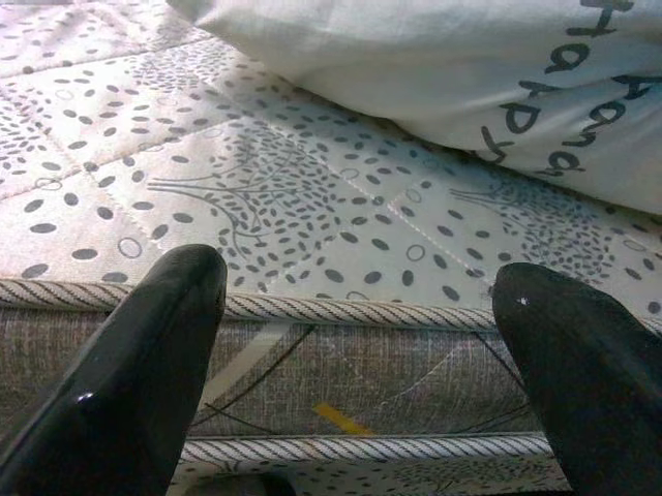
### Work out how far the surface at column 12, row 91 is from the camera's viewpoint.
Roughly 228 mm

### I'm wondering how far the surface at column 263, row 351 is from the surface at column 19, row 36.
Roughly 269 mm

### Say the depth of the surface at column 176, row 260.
Roughly 87 mm

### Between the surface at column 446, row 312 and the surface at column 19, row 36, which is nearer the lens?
The surface at column 446, row 312

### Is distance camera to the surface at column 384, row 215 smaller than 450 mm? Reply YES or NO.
YES

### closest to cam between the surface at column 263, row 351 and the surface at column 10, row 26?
The surface at column 263, row 351

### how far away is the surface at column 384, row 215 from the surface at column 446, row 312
Roughly 60 mm

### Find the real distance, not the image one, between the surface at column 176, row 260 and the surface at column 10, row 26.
Roughly 299 mm

